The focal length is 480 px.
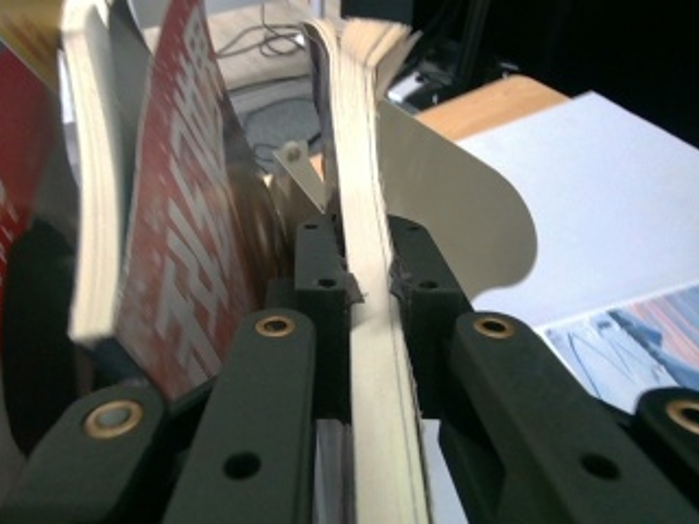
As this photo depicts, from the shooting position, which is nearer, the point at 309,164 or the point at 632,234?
the point at 309,164

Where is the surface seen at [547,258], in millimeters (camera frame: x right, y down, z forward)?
(182, -3, 444)

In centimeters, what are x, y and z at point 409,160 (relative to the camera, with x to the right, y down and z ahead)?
(3.7, -6.3, 29.7)

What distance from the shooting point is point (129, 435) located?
55 mm

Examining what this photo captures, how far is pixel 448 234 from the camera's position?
0.970 ft

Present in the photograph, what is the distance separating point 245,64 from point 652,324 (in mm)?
2038

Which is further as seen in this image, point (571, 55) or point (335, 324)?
point (571, 55)

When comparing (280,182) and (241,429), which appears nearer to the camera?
(241,429)

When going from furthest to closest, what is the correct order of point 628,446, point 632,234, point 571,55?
point 571,55, point 632,234, point 628,446

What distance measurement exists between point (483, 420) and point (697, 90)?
61.39 inches

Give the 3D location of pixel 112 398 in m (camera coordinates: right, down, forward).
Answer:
(-0.032, 0.018, 0.062)

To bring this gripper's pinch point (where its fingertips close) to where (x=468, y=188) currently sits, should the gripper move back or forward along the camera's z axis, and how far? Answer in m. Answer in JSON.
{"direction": "forward", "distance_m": 0.155}

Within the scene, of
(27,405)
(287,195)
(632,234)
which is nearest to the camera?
(27,405)

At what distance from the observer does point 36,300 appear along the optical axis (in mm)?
146

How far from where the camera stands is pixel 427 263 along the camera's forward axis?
0.092 metres

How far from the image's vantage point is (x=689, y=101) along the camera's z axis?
1.291 metres

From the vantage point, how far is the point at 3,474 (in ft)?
0.372

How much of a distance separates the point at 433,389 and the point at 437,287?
0.019 m

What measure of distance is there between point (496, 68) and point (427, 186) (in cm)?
174.7

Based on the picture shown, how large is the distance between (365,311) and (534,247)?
0.186 meters

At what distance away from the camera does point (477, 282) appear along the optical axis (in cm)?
29.3

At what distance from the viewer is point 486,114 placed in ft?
2.116

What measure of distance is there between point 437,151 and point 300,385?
0.234 metres

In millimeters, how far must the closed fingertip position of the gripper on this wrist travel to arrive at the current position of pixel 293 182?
183

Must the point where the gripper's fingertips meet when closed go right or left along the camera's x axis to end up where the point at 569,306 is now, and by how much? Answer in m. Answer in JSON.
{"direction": "right", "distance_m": 0.180}

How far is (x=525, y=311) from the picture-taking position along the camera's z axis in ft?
1.325

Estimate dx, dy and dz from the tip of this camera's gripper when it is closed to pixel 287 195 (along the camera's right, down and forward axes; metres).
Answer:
(-0.042, -0.042, 0.170)
